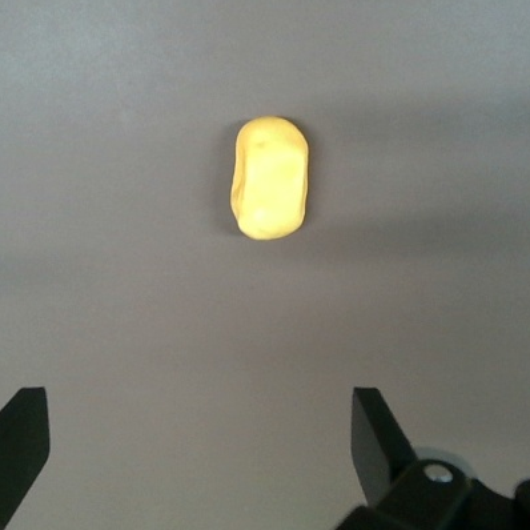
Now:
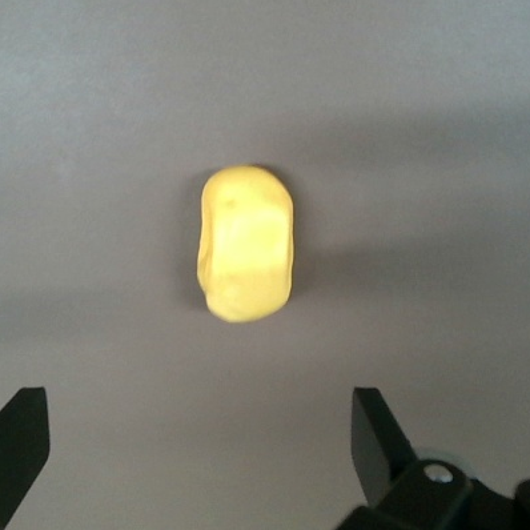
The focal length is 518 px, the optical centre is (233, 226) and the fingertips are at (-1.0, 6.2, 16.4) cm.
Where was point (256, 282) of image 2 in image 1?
[278, 206]
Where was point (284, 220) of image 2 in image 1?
[301, 159]
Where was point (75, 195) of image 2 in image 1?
[134, 137]
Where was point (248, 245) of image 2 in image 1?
[273, 177]
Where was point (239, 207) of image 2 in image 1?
[266, 147]
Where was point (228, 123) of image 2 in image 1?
[259, 83]
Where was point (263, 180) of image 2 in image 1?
[286, 127]
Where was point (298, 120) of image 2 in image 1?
[316, 83]
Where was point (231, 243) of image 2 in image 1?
[259, 175]
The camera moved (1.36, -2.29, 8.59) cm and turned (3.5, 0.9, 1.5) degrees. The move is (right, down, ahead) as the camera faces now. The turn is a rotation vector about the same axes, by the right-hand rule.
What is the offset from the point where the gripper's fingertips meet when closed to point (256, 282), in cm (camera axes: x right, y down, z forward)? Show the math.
Match in image 1: (278, 206)
Lens distortion: small
Corrected for the turn = (278, 206) rotated by (-3.5, -0.9, -1.5) degrees = (270, 237)
Disparity in y = 237 - 282 = -45 px
Pixels from centre = 237 - 226 = 11 px
Depth = (focal length × move down - pixels from centre × move ahead) / disparity = (518 × (-2.29) - 11 × 8.59) / (-45) = (-1186.22 - 94.49) / (-45) = -1280.71 / (-45) = 28.5 cm
Right of the camera = (x - centre x) × depth / focal length = (256 - 233) × 28.5 / 518 = 1.3 cm
Down from the camera = (y - centre y) × depth / focal length = (282 - 226) × 28.5 / 518 = 3.1 cm
From the fingertips = (right, down, depth) - fingertips = (1.3, 3.1, 28.5) - (-1.0, 6.2, 16.4) = (2.3, -3.1, 12.1) cm
If I closed now, would that point be between the fingertips? no
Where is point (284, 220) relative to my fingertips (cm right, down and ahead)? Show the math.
Match in image 1: (301, 159)
Lens distortion: small
Corrected for the turn = (301, 159) rotated by (-3.5, -0.9, -1.5) degrees = (291, 189)
Disparity in y = 189 - 220 = -31 px
Pixels from centre = 189 - 226 = -37 px
Depth = (focal length × move down - pixels from centre × move ahead) / disparity = (518 × (-2.29) - (-37) × 8.59) / (-31) = (-1186.22 - (-317.83)) / (-31) = -868.39 / (-31) = 28.0 cm
Right of the camera = (x - centre x) × depth / focal length = (284 - 233) × 28.0 / 518 = 2.8 cm
Down from the camera = (y - centre y) × depth / focal length = (220 - 226) × 28.0 / 518 = -0.3 cm
From the fingertips = (right, down, depth) - fingertips = (2.8, -0.3, 28.0) - (-1.0, 6.2, 16.4) = (3.8, -6.5, 11.6) cm
If I closed now, would that point be between the fingertips? no
